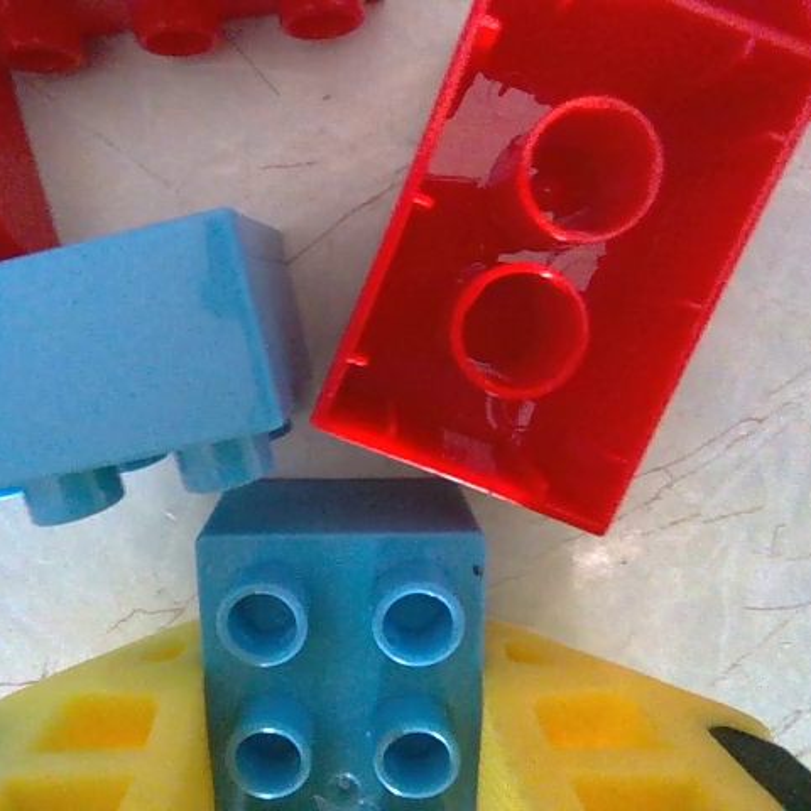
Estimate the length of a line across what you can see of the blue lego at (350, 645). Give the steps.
Real size ≈ 3.0 cm
Edges: (203, 645), (482, 645)
Size in the image = 482 - 203 = 279 px
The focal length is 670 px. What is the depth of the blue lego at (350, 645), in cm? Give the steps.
Depth = focal length × real size / size in the image = 670 × 3.0 / 279 = 7.2 cm
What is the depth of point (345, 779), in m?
0.075
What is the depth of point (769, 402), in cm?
8.6
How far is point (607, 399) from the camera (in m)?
0.068
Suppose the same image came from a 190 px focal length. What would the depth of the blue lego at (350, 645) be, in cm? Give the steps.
Depth = focal length × real size / size in the image = 190 × 3.0 / 279 = 2.0 cm
